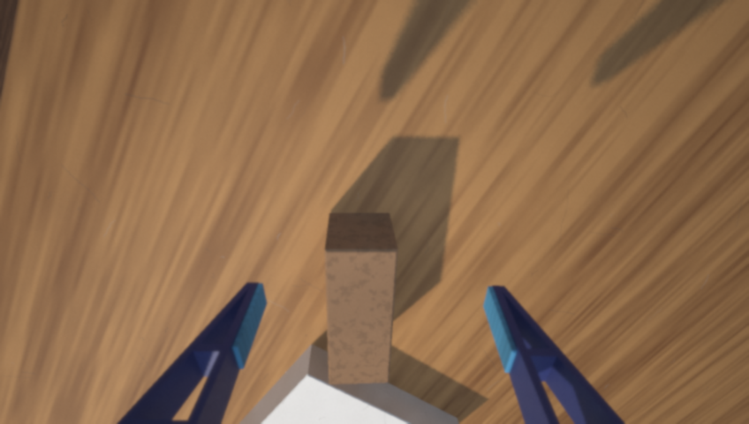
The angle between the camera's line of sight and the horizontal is 65 deg.
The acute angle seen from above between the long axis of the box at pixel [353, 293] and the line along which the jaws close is 89 deg.
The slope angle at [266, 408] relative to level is 90 deg.
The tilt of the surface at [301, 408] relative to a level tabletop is 0 deg.
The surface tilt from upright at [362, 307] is 90 deg.
